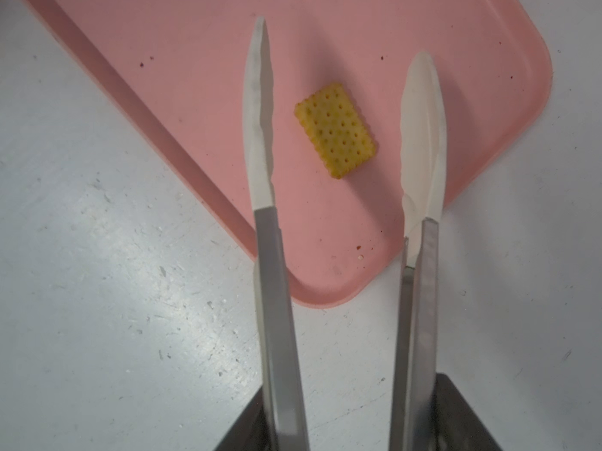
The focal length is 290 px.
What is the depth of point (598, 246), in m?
0.218
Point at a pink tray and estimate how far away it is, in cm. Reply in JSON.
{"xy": [153, 23], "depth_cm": 16.9}
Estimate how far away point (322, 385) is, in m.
0.189
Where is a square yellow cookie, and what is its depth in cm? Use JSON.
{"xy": [326, 112], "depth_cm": 17.0}
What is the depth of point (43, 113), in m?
0.164
